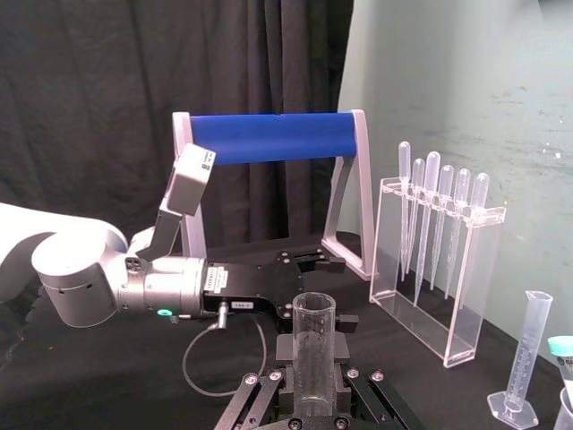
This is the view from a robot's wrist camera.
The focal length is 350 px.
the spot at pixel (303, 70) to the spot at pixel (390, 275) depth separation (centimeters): 28.0
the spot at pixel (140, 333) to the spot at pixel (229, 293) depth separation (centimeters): 13.1
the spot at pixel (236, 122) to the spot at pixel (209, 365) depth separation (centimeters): 8.5
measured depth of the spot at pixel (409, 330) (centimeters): 46.8
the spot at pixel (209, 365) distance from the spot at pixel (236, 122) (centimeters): 32.1
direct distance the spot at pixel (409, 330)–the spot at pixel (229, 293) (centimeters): 26.6
